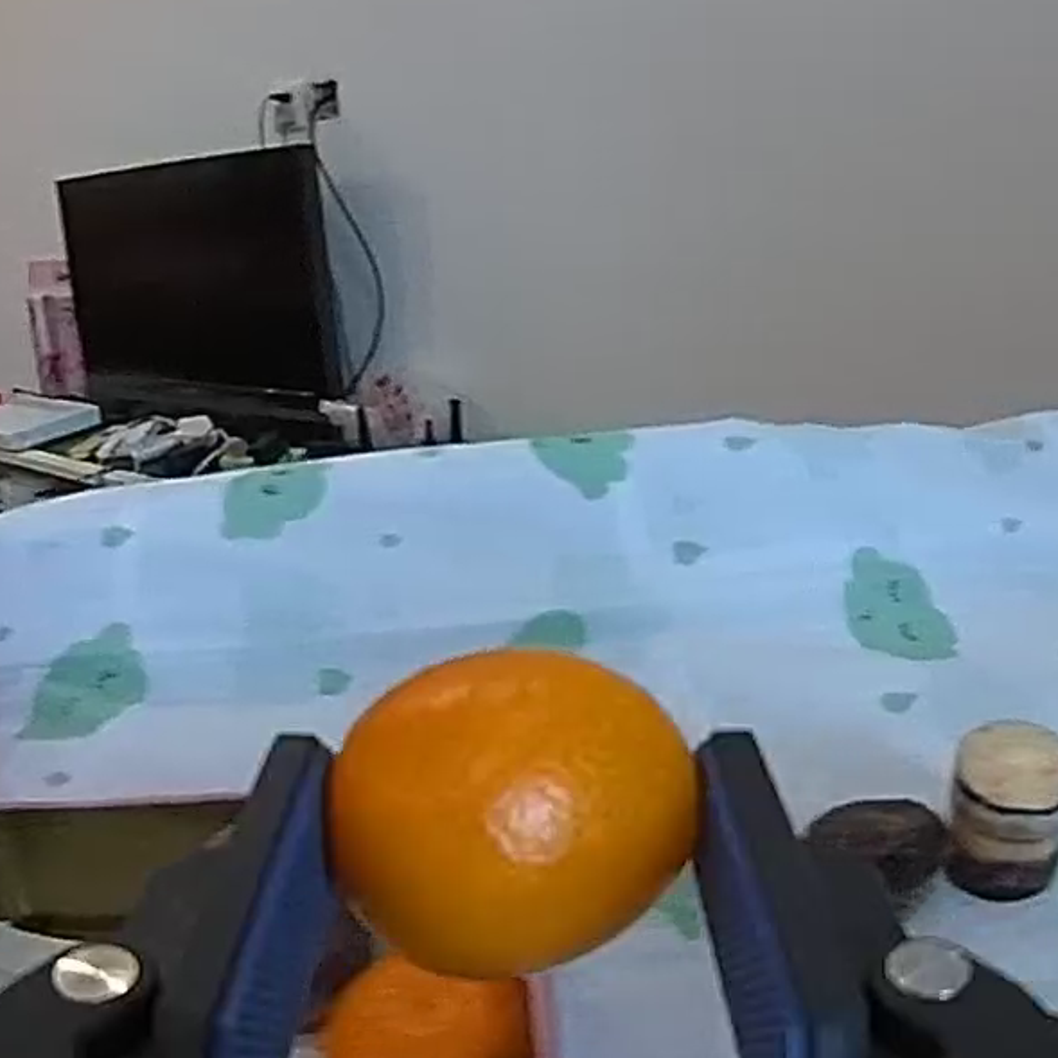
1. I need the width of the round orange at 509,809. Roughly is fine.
0.04 m
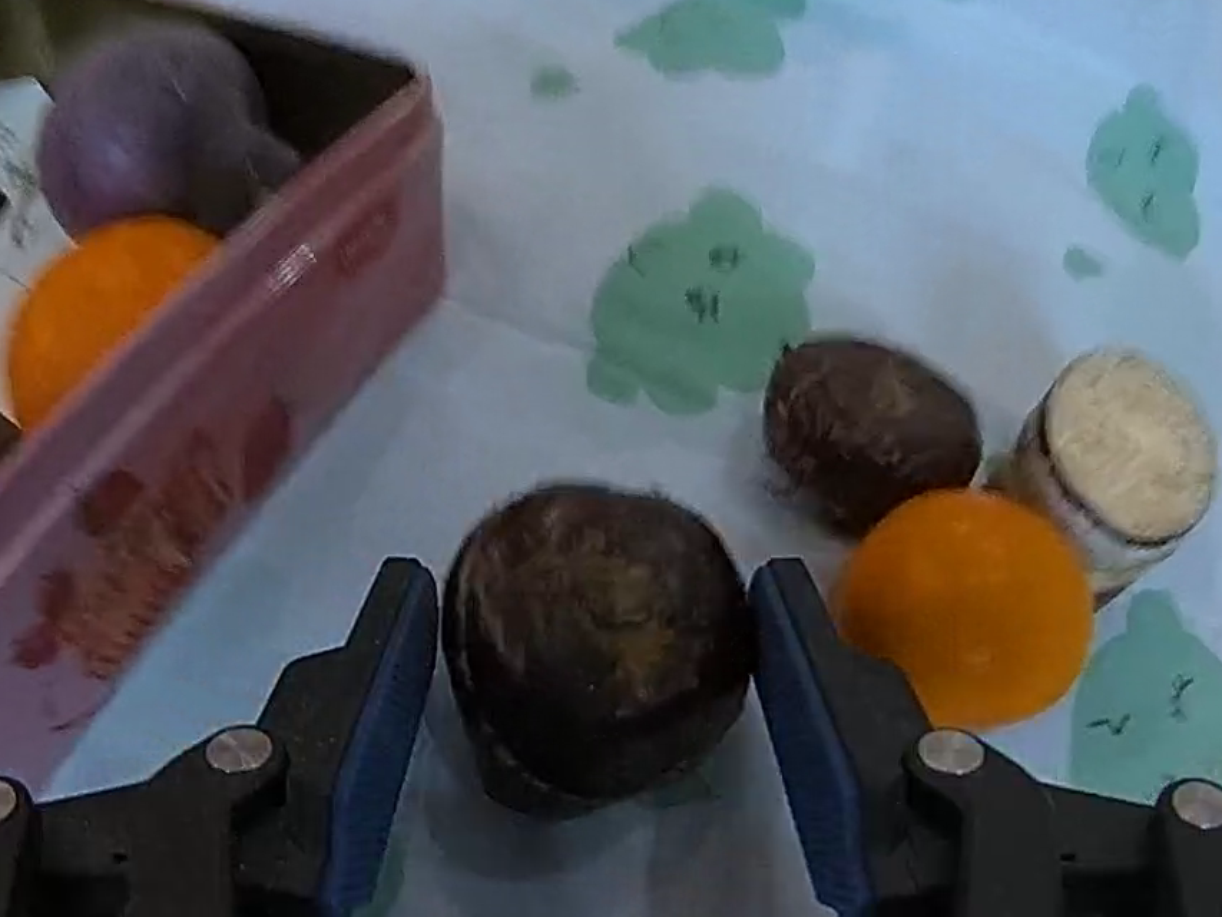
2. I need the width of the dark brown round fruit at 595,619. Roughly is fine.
0.04 m
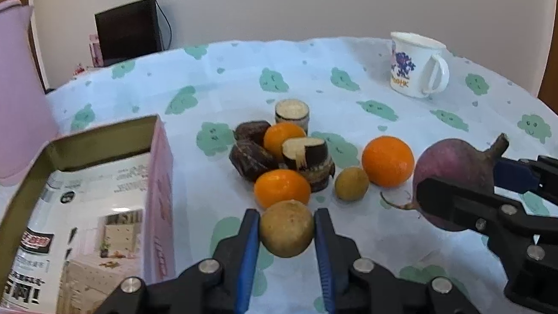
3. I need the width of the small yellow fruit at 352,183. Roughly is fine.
0.03 m
